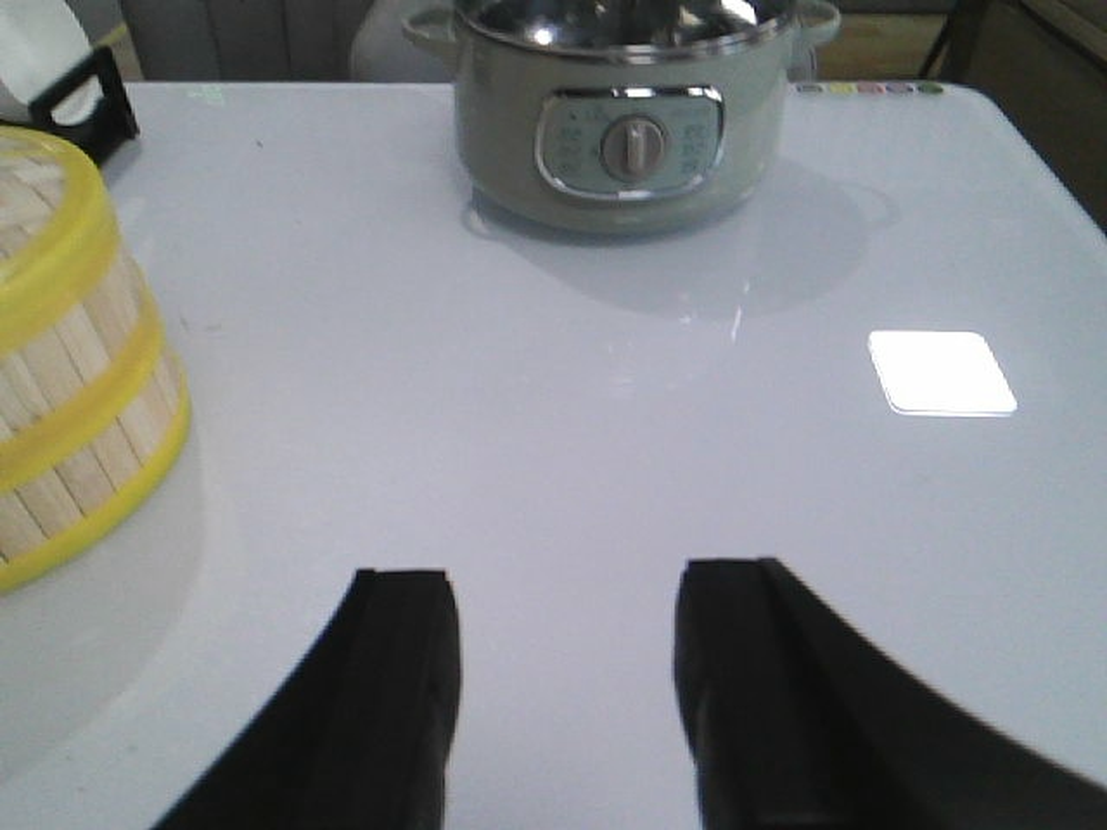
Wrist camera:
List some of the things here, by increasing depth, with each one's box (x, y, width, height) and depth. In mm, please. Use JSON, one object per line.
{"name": "black plastic stand", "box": [157, 571, 303, 259], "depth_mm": 80}
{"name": "black plastic stand", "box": [675, 560, 432, 270], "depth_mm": 84}
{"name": "yellow bamboo steamer basket", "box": [0, 128, 189, 465], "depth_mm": 391}
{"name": "gray electric cooking pot", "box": [403, 0, 436, 233], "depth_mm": 526}
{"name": "black plastic stand", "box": [14, 47, 124, 117], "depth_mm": 720}

